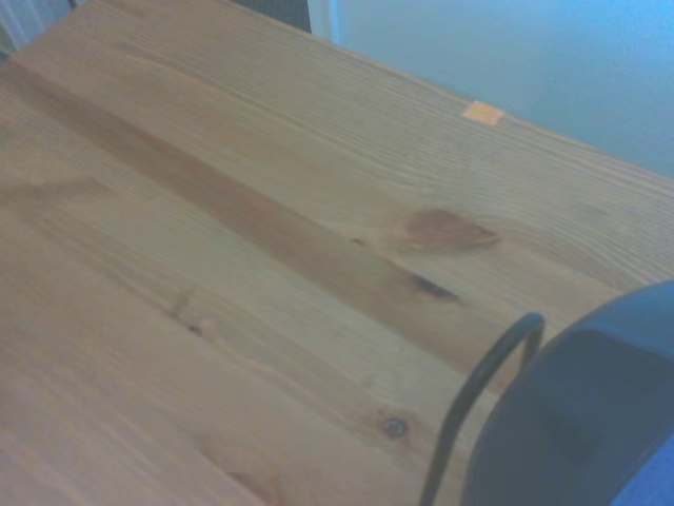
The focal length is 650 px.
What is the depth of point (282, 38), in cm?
45.9
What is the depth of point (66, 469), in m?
0.296
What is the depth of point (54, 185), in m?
0.396
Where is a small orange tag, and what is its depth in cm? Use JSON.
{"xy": [483, 112], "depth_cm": 40.2}
